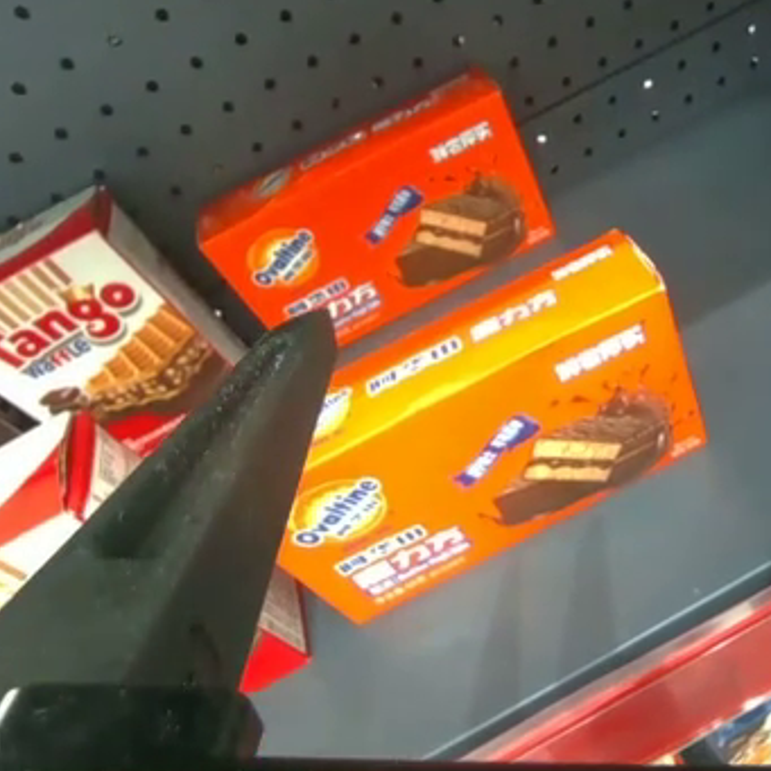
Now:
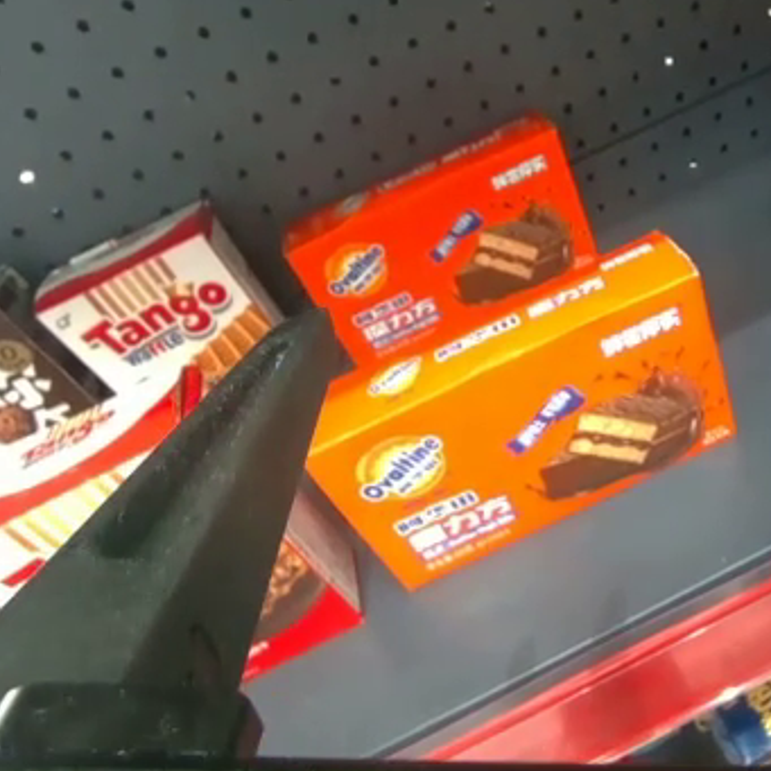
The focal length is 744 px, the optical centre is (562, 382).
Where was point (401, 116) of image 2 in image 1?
[322, 78]
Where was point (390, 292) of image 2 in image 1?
[323, 279]
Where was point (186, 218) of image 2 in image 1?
[80, 206]
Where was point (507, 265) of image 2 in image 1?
[453, 243]
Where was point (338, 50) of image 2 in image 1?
[240, 4]
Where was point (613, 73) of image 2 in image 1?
[564, 19]
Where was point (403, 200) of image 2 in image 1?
[330, 178]
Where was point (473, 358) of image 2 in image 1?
[411, 391]
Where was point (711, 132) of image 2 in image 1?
[674, 82]
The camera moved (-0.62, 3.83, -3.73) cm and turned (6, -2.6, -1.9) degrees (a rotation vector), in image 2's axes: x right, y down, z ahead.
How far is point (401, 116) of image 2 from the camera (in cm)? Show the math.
Match in image 1: (322, 78)
Lens distortion: small
Corrected for the turn = (322, 78) rotated by (-6, 2.6, 1.9) degrees = (375, 162)
Shift in y = 162 − 116 = 46 px
Pixels from centre = 162 − 382 = -220 px
Depth = (focal length × move down − pixels from centre × move ahead) / shift = (744 × 3.83 − (-220) × (-3.73)) / 46 = (2849.52 − 820.6) / 46 = 2028.92 / 46 = 44.1 cm
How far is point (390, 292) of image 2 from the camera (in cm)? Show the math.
Match in image 1: (323, 279)
Lens distortion: small
Corrected for the turn = (323, 279) rotated by (-6, 2.6, 1.9) degrees = (364, 351)
Shift in y = 351 − 292 = 59 px
Pixels from centre = 351 − 382 = -31 px
Depth = (focal length × move down − pixels from centre × move ahead) / shift = (744 × 3.83 − (-31) × (-3.73)) / 59 = (2849.52 − 115.63) / 59 = 2733.89 / 59 = 46.3 cm
